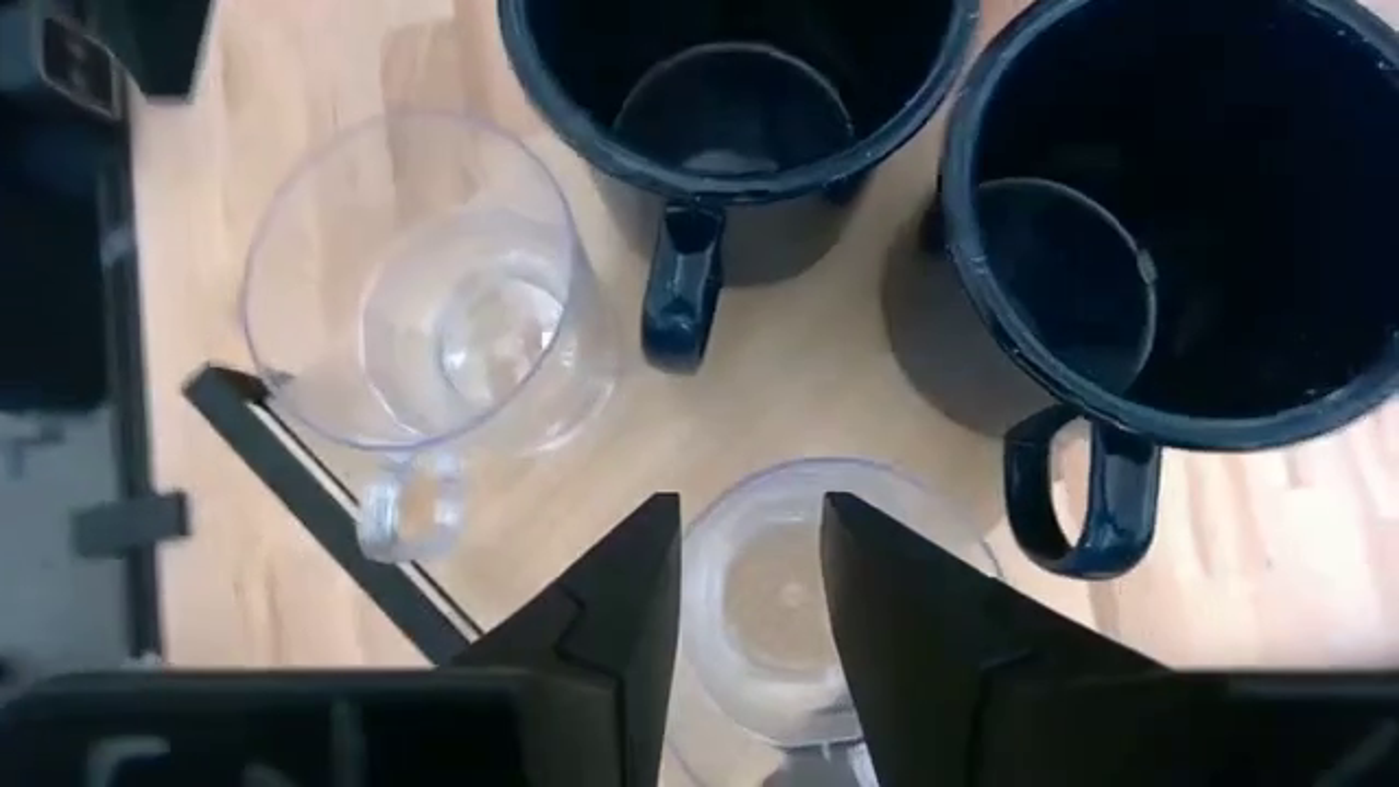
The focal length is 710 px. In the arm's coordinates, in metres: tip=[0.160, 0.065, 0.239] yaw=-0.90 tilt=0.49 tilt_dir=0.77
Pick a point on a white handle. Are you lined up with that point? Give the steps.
White handle: pixel (401, 538)
Where the gripper would land: (749, 504)
Error right in the image ≈ -0.078 m
Error up in the image ≈ -0.007 m
Image right, in the arm's axes = (cos(yaw), sin(yaw)) = (cos(-0.90), sin(-0.90)) = (0.622, -0.783)
Image up, in the arm's axes = (-sin(yaw), cos(yaw)) = (0.783, 0.622)
Move = error right × image right + error up × image up = -0.078 × (0.622, -0.783) + (-0.007) × (0.783, 0.622) = (-0.054, 0.057) m
Goal = tip + move = (0.160, 0.065) + (-0.054, 0.057) = (0.106, 0.122) m
Distance to move = √((-0.054)² + 0.057²) = 0.079 m
Lined up (within 0.02 m)? 0.079 ≥ 0.02, so no
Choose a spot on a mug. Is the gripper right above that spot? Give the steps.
Mug: pixel (731, 106)
Where the gripper would land: (749, 504)
Error right in the image ≈ -0.005 m
Error up in the image ≈ 0.130 m
Image right, in the arm's axes = (cos(yaw), sin(yaw)) = (cos(-0.90), sin(-0.90)) = (0.622, -0.783)
Image up, in the arm's axes = (-sin(yaw), cos(yaw)) = (0.783, 0.622)
Move = error right × image right + error up × image up = -0.005 × (0.622, -0.783) + 0.130 × (0.783, 0.622) = (0.099, 0.085) m
Goal = tip + move = (0.160, 0.065) + (0.099, 0.085) = (0.259, 0.150) m
Distance to move = √(0.099² + 0.085²) = 0.130 m
Lined up (within 0.02 m)? 0.130 ≥ 0.02, so no
